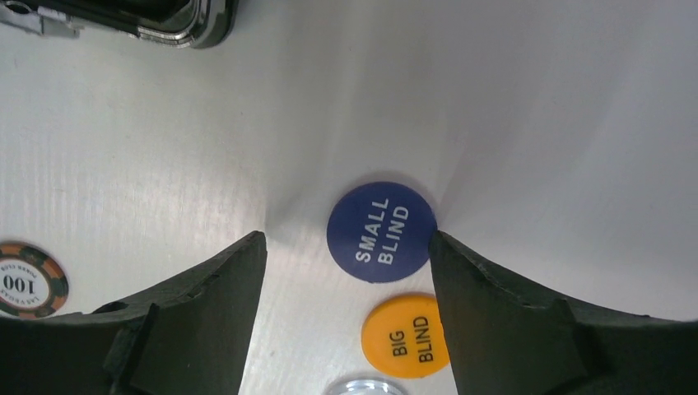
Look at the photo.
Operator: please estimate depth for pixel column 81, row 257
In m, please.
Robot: 0.163 m
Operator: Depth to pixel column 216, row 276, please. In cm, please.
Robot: 9.4 cm
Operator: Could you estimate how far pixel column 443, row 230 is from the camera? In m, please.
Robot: 0.156 m
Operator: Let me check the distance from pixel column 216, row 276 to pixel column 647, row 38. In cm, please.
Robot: 16.8 cm
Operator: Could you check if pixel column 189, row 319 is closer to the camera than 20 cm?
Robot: yes
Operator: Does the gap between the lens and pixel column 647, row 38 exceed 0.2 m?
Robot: no
